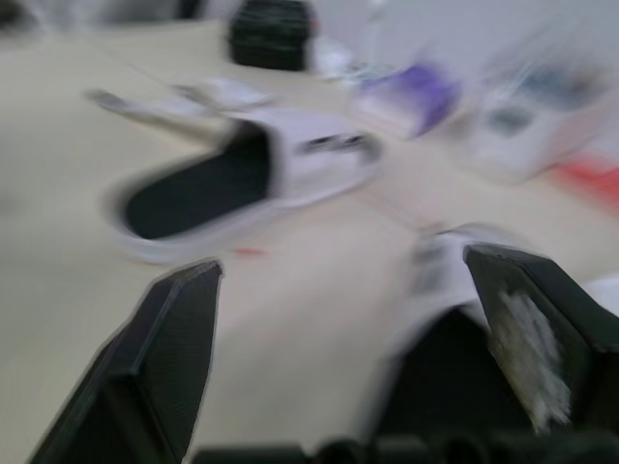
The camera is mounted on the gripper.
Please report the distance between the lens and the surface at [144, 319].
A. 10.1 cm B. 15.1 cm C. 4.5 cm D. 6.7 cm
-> D.
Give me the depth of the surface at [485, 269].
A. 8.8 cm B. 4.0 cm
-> A.
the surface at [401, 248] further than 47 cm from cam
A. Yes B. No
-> B.
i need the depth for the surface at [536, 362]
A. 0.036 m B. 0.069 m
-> B.
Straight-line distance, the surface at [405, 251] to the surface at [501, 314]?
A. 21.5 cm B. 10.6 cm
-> A.
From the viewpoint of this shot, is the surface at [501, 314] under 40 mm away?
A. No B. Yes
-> A.
